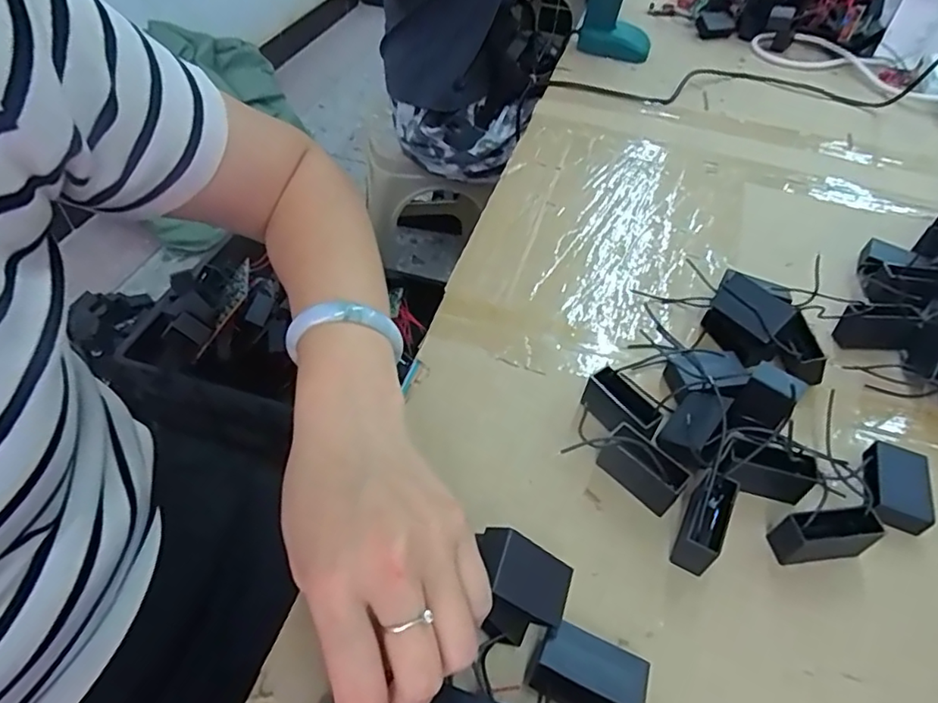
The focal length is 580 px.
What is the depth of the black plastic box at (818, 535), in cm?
31.9
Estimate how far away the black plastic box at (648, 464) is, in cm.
33.8
